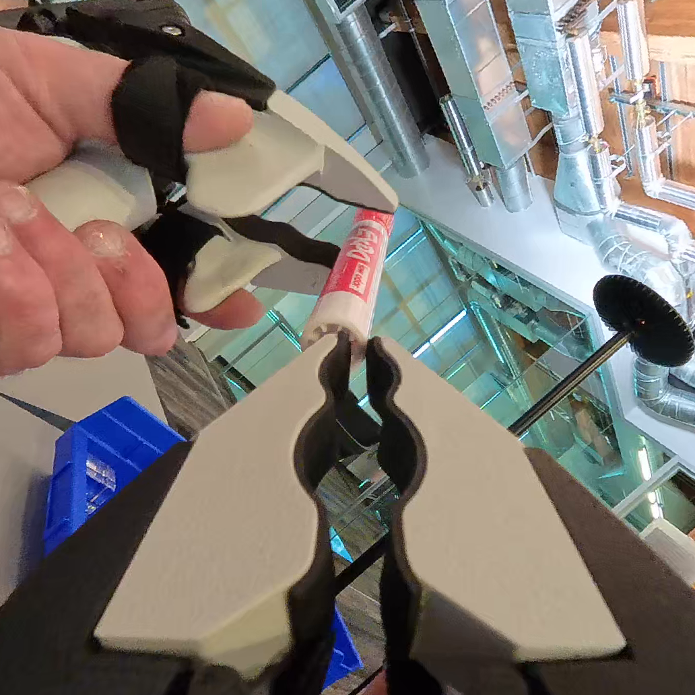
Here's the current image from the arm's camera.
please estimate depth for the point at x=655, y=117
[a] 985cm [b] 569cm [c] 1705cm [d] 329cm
d
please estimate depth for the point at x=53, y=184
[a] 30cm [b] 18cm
b
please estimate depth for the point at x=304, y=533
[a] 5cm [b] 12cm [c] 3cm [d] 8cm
d
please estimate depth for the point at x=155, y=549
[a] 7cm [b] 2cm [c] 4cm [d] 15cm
a
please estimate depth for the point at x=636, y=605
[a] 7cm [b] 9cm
a
